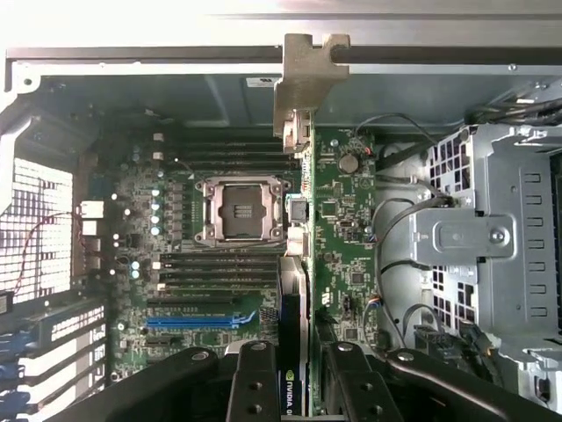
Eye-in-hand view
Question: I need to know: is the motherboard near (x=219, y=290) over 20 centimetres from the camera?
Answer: yes

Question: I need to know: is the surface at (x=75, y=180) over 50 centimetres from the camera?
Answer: no

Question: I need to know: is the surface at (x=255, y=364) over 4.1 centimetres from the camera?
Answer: yes

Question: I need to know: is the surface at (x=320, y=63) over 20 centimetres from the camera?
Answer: no

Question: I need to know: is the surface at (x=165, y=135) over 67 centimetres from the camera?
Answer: no

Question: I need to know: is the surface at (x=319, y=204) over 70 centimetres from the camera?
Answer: no

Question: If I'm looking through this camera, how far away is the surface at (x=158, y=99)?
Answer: about 30.2 centimetres

